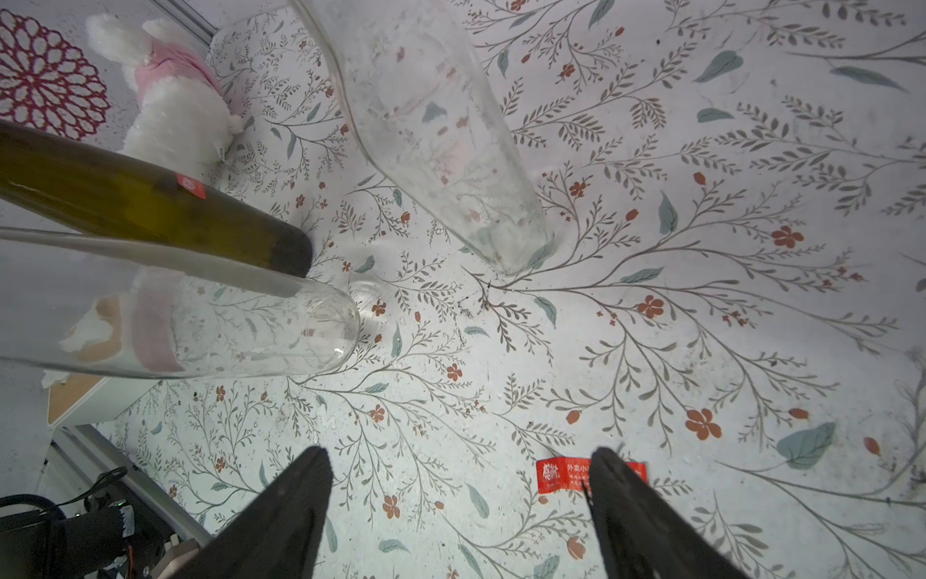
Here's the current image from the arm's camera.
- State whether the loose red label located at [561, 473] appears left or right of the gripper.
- right
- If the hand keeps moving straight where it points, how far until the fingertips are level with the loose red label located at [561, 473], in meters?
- roughly 0.095 meters
